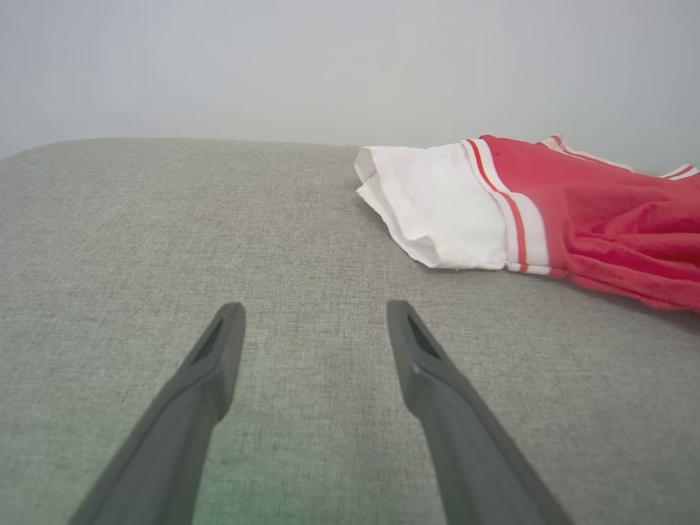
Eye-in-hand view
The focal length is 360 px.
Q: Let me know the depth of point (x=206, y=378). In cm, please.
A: around 7.4 centimetres
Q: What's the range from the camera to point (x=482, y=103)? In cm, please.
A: around 48.0 centimetres
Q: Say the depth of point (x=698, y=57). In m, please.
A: around 0.450 metres
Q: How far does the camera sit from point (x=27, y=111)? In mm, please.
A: around 452 millimetres
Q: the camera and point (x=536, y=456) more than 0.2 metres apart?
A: no
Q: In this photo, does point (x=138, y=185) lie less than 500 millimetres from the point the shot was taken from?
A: yes
